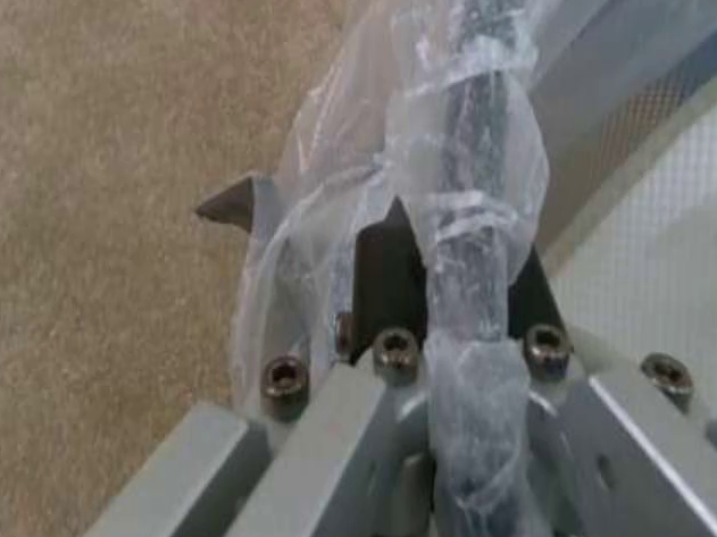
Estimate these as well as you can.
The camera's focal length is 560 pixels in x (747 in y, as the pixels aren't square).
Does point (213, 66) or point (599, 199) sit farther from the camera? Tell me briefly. Point (213, 66) is farther.
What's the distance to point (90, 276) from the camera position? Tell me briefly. Somewhere near 357 mm.
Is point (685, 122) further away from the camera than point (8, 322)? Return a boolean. False
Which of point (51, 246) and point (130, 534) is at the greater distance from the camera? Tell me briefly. My answer is point (51, 246).
